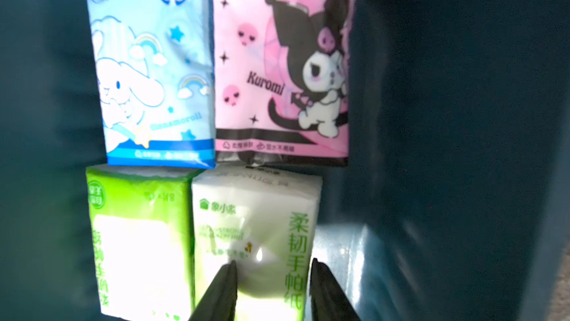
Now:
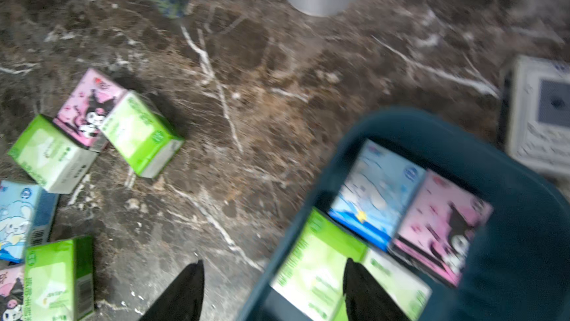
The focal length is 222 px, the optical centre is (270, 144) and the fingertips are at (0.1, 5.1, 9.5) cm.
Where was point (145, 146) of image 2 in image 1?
out of view
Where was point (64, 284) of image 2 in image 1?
out of view
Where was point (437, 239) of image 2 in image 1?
[276, 90]
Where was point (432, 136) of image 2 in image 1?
out of view
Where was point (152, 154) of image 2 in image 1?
out of view
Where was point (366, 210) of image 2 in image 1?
[143, 121]
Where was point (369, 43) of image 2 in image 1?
out of view
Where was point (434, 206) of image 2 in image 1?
[244, 25]
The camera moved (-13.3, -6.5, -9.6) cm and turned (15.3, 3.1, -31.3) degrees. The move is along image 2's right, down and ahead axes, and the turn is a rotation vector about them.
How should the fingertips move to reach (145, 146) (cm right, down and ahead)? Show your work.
In image 1: out of view, so can't triangulate
Estimated depth ≈ 22.3 cm
Right of the camera = (x − centre x) × depth ÷ focal length = (145 − 270) × 22.3 ÷ 222 = -12.6 cm
Down from the camera = (y − centre y) × depth ÷ focal length = (146 − 144) × 22.3 ÷ 222 = 0.2 cm
Offset = (right, down, depth) − fingertips = (-12.6, 0.2, 22.3) − (0.1, 5.1, 9.5) = (-12.7, -4.9, 12.8) cm
Between the fingers? no
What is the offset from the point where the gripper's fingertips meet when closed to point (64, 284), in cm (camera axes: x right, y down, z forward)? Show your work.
In image 1: out of view, so can't triangulate
Estimated depth ≈ 21.2 cm
Right of the camera ≈ -19.8 cm
Down from the camera ≈ 12.5 cm
Offset = (right, down, depth) − fingertips = (-19.8, 12.5, 21.2) − (0.1, 5.1, 9.5) = (-19.9, 7.4, 11.7) cm
Between the fingers? no
